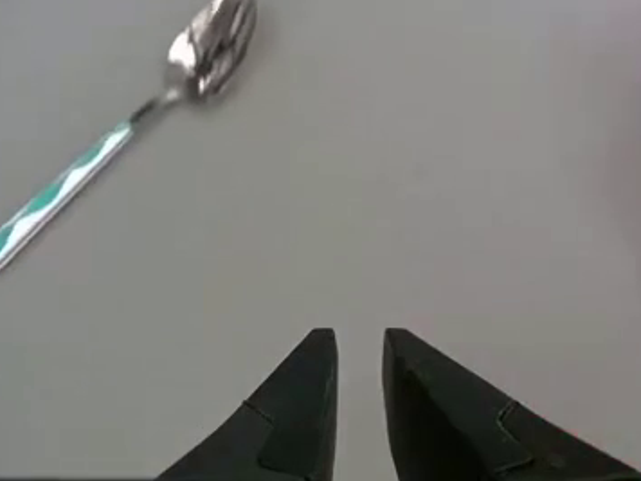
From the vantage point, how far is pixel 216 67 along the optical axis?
0.271m

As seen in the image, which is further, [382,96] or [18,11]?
[18,11]

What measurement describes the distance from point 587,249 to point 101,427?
215 millimetres

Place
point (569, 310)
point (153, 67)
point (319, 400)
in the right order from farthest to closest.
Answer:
point (153, 67) > point (569, 310) > point (319, 400)

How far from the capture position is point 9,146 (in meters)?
0.305

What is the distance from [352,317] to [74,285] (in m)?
0.135

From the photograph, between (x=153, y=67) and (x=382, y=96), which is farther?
(x=153, y=67)

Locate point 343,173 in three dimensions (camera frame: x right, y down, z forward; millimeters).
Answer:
(10, -29, 257)

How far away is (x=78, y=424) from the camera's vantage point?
255 mm

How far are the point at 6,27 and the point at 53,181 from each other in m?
0.107

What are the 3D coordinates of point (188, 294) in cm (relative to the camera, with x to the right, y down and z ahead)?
(-5.9, 2.4, 25.9)

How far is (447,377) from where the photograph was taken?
0.084m

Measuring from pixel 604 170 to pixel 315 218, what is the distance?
0.118 m

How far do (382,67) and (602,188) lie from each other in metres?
0.107

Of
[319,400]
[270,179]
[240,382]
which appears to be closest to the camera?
[319,400]

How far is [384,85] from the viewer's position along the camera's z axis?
0.264 m

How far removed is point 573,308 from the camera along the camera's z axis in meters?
0.218

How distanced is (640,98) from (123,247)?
0.232 meters

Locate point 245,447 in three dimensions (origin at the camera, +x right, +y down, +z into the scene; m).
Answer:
(-0.008, 0.022, 0.061)

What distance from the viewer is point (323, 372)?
8.4cm

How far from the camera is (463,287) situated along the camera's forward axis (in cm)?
23.1

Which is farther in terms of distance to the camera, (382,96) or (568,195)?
(382,96)

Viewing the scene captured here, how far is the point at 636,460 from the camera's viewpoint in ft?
0.654
